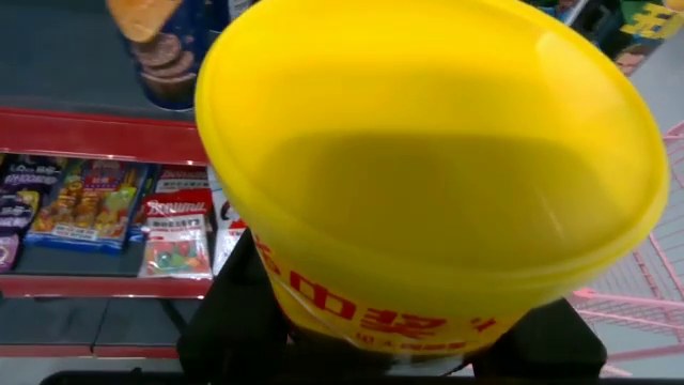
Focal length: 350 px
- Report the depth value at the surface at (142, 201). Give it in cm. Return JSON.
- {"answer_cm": 69.4}
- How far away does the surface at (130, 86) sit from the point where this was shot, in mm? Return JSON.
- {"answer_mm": 320}
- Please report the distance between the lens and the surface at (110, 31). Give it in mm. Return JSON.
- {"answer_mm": 365}
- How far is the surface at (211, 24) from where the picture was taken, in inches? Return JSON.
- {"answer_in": 10.4}
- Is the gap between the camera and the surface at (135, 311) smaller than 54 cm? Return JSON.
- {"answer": false}
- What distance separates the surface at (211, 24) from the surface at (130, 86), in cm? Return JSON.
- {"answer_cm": 11.3}
